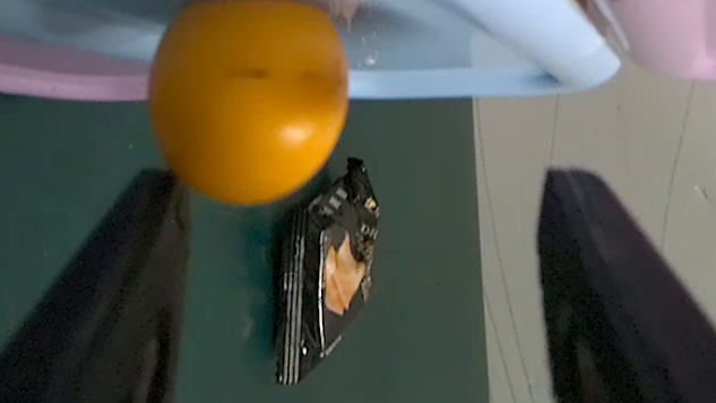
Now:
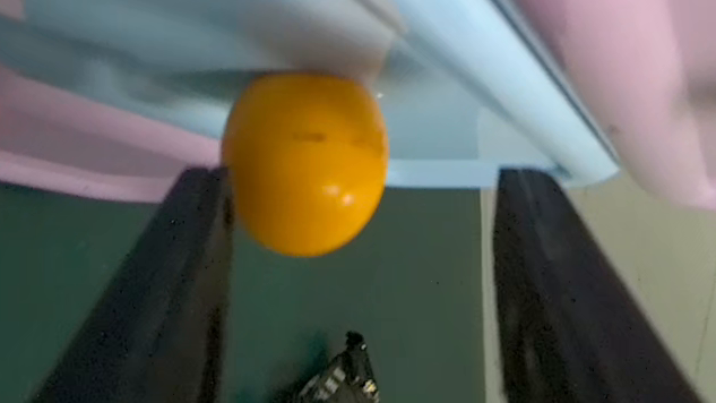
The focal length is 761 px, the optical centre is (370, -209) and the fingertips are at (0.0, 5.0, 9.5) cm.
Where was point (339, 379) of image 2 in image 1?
[342, 198]
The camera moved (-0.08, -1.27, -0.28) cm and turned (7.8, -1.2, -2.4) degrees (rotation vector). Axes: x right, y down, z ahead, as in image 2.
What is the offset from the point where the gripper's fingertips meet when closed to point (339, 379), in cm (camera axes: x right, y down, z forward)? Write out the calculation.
Same point in image 1: (342, 198)
Lens distortion: small, but non-square pixels can throw off triangulation
Depth: about 30.2 cm
Right of the camera: about -1.2 cm
Down from the camera: about 21.9 cm
Offset = (right, down, depth) - fingertips = (-1.2, 21.9, 30.2) - (0.0, 5.0, 9.5) = (-1.2, 16.9, 20.7) cm
Between the fingers? no
